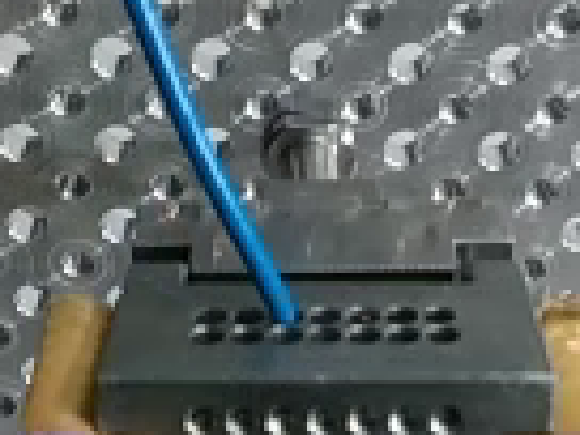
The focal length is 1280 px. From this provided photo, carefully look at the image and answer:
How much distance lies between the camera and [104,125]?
263mm

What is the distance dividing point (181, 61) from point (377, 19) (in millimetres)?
40

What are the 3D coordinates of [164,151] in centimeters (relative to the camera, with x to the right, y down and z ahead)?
(-2.6, -1.4, 26.6)

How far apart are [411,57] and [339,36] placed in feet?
0.051

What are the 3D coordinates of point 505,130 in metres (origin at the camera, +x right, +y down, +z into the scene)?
(0.045, -0.018, 0.264)

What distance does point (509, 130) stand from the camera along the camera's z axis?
264 mm

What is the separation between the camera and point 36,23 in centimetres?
25.0

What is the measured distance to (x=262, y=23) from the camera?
252 millimetres

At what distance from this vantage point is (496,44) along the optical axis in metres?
0.254

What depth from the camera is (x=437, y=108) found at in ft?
0.857

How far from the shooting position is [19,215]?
276mm

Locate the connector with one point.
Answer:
[321,390]

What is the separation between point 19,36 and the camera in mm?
252

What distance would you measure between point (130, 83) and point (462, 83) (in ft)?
0.220
